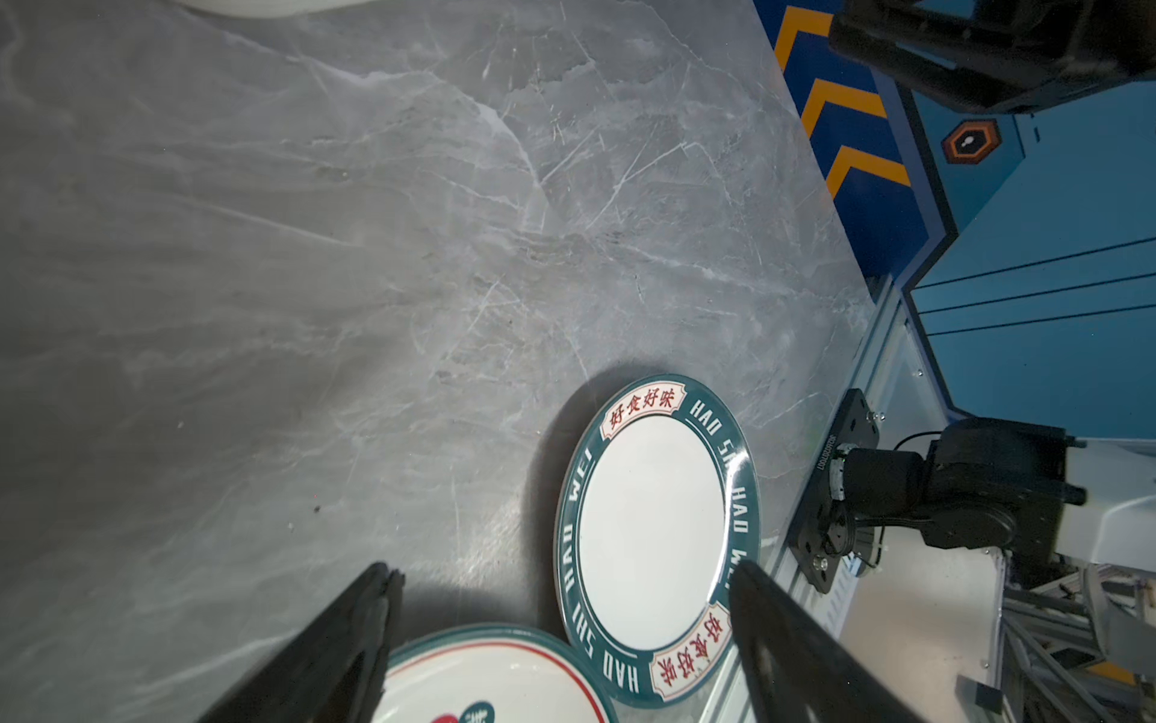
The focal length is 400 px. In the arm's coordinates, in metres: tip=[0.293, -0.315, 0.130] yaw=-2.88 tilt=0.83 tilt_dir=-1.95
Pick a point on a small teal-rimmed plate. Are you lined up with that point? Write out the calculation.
Small teal-rimmed plate: pixel (656, 531)
Where the gripper would land if it went straight down: (424, 509)
Gap right in the image ≈ 0.155 m
Gap up in the image ≈ -0.030 m
Image right, in the arm's axes = (cos(yaw), sin(yaw)) = (cos(-2.88), sin(-2.88)) = (-0.966, -0.259)
Image up, in the arm's axes = (-sin(yaw), cos(yaw)) = (0.259, -0.966)
Move = gap right × image right + gap up × image up = 0.155 × (-0.966, -0.259) + (-0.030) × (0.259, -0.966) = (-0.158, -0.011) m
New position = tip + move = (0.293, -0.315) + (-0.158, -0.011) = (0.135, -0.326) m
Length of the move = √((-0.158)² + (-0.011)²) = 0.158 m
Lined up (within 0.02 m)? 0.158 ≥ 0.02, so no
